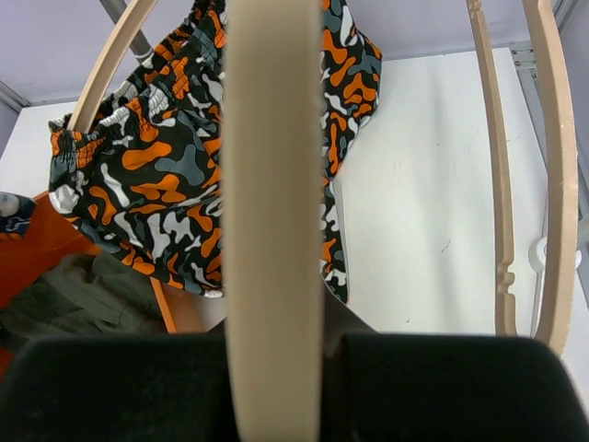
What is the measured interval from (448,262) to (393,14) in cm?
45.3

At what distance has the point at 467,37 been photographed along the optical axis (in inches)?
26.83

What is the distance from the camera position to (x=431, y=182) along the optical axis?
598 millimetres

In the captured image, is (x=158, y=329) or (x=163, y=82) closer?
(x=163, y=82)

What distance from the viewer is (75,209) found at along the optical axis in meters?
0.314

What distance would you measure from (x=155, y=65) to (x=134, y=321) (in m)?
0.298

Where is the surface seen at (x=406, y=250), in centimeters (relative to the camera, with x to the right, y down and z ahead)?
(16.8, 3.9, 55.9)

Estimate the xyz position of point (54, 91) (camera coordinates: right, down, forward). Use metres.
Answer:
(-0.581, -0.319, 0.851)

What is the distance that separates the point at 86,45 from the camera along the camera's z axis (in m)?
0.727

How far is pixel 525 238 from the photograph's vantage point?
535 millimetres

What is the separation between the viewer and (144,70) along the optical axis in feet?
1.115

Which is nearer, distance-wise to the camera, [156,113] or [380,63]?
[156,113]

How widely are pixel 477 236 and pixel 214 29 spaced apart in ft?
1.502

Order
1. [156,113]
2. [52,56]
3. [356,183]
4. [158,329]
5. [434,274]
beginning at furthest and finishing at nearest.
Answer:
[52,56] → [356,183] → [434,274] → [158,329] → [156,113]

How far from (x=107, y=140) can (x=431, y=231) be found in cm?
46.1

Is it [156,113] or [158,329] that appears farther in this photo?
[158,329]

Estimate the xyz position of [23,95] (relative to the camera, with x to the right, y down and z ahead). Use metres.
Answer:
(-0.670, -0.316, 0.869)

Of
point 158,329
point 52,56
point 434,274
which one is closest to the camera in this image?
point 158,329

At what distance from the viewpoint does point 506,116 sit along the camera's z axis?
24.55 inches

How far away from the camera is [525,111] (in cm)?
62.2

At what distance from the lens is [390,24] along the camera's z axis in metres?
0.663

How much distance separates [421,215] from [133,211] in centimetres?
42.2

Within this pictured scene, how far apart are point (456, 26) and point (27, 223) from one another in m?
0.789
